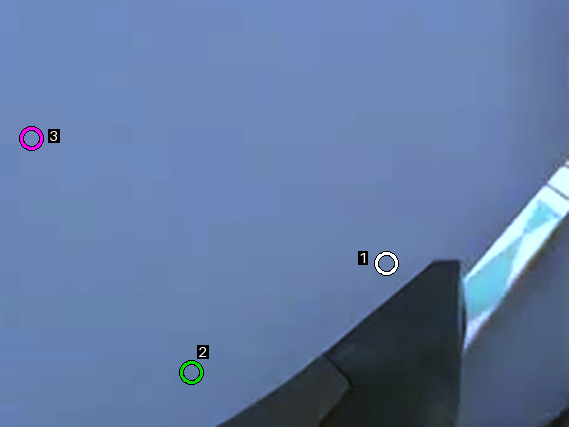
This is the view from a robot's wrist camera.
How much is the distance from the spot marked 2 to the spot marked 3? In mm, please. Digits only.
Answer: 42
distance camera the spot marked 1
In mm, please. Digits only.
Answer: 109
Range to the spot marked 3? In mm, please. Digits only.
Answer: 120
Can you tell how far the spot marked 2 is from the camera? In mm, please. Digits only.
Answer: 108
